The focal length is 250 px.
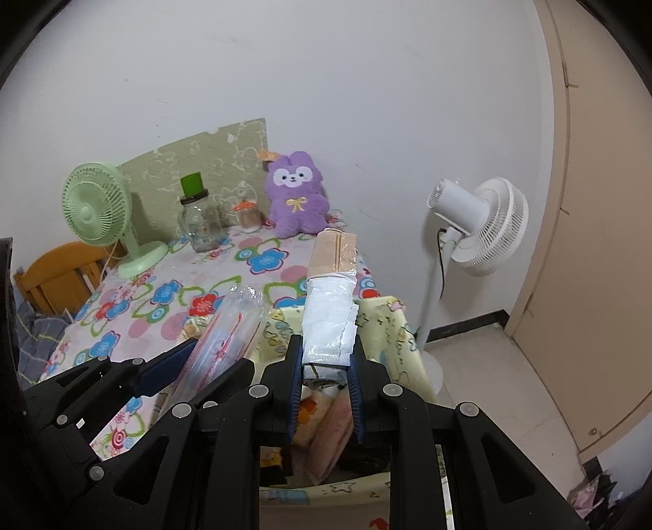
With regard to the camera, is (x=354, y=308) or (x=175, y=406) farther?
(x=354, y=308)

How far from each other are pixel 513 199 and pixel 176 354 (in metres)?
0.664

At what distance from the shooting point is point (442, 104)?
53.3 centimetres

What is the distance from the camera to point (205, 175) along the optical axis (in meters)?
0.587

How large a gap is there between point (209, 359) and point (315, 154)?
0.604 meters

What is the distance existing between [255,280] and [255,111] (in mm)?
436

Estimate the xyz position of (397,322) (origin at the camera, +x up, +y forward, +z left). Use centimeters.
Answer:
(-3.4, 19.2, -5.9)

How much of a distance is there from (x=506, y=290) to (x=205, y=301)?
1246 millimetres

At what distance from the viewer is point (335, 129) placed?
56.6cm

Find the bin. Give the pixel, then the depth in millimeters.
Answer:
(387, 326), 215 millimeters

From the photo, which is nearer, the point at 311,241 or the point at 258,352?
the point at 258,352

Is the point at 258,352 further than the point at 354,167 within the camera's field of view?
No

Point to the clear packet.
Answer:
(226,338)

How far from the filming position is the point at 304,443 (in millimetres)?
178

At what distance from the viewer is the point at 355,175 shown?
0.644 m

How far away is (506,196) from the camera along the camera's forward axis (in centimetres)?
46.8

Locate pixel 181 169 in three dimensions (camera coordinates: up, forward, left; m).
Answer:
(0.301, 0.563, 0.390)

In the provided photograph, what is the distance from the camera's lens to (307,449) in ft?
0.569

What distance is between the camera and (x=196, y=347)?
0.427 ft
